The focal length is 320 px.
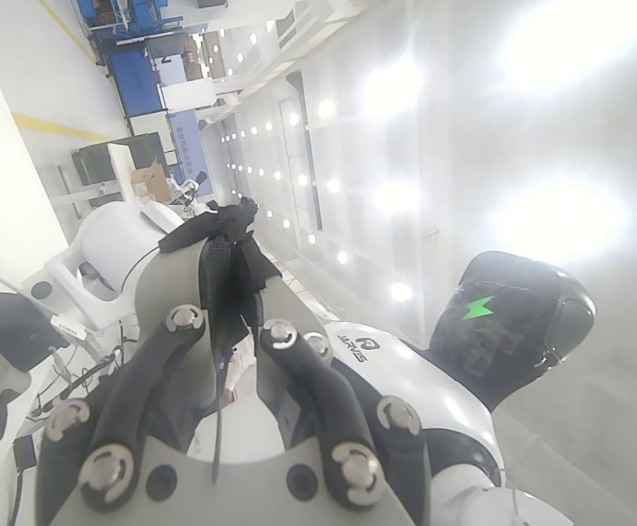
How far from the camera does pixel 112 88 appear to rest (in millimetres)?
5516

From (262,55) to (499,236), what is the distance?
589.2 cm

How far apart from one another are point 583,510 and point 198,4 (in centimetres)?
868.0

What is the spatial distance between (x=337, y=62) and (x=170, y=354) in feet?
23.581

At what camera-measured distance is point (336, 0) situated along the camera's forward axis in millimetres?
5756

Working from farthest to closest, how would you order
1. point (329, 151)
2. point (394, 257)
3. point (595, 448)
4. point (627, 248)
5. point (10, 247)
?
point (329, 151) → point (394, 257) → point (595, 448) → point (627, 248) → point (10, 247)

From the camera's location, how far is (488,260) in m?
0.672

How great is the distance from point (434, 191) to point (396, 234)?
97.5 cm

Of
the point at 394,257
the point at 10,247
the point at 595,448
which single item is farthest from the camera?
the point at 394,257

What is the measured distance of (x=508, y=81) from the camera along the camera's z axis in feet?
13.727

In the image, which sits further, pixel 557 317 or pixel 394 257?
pixel 394 257

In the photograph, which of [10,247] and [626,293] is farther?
[626,293]

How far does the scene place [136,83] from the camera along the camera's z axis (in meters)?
5.535

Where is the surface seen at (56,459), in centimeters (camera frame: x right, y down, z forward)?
(-5.4, 4.1, 5.8)

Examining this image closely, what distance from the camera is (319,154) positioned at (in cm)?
704.3

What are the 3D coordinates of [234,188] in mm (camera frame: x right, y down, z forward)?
(-1994, -1741, 7311)

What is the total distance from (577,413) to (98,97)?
7499 millimetres

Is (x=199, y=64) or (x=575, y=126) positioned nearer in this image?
(x=575, y=126)

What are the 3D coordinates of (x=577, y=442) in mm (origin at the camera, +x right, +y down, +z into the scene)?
(2689, 1936, 4442)

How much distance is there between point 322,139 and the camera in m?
6.916

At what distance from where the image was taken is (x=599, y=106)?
3.675m

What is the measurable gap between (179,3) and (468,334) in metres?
6.945

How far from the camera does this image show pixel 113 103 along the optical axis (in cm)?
538.0
